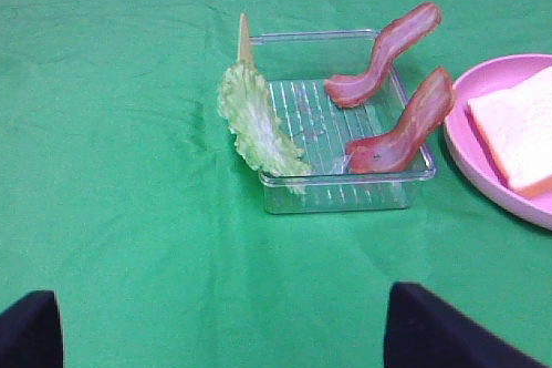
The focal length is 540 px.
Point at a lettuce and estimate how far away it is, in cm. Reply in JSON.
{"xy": [262, 144], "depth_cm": 42.4}
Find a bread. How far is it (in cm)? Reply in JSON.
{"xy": [526, 122], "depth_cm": 47.8}
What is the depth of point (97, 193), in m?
0.467
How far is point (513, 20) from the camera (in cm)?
63.2
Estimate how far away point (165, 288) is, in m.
0.406
